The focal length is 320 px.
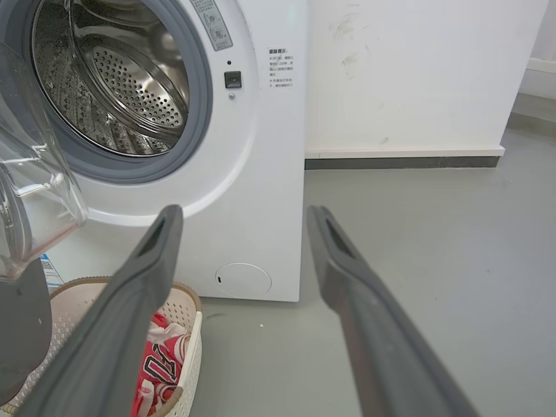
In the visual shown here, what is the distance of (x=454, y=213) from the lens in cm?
95.8

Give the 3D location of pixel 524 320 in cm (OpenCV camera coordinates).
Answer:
(48.4, 22.0, 68.1)

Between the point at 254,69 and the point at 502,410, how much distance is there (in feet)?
2.147

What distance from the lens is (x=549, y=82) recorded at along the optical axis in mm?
1447

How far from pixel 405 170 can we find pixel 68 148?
1024 millimetres

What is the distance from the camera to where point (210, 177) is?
509 millimetres

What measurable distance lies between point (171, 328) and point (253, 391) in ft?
0.609

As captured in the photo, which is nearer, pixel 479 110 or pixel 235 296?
pixel 235 296

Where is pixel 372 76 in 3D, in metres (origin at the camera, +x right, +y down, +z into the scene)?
(0.283, -0.401, 0.980)

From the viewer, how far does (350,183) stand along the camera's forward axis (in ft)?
3.618

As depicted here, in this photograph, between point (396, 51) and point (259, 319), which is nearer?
point (259, 319)

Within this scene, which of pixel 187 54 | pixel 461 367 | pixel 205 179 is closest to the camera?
pixel 187 54

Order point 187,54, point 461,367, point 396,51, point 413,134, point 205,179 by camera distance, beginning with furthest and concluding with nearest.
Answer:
point 413,134 → point 396,51 → point 461,367 → point 205,179 → point 187,54

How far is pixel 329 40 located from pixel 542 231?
30.10 inches

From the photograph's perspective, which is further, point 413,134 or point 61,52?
point 413,134

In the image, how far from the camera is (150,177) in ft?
1.684

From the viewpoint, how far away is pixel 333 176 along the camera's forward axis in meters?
1.141

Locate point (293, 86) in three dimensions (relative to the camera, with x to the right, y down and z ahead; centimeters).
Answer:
(1.9, -15.6, 40.4)

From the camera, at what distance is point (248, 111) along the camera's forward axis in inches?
17.29

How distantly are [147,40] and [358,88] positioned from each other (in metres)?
0.630

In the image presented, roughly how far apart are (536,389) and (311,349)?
0.374 metres

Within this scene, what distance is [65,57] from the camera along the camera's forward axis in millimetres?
702

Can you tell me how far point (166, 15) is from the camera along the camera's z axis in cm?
36.6
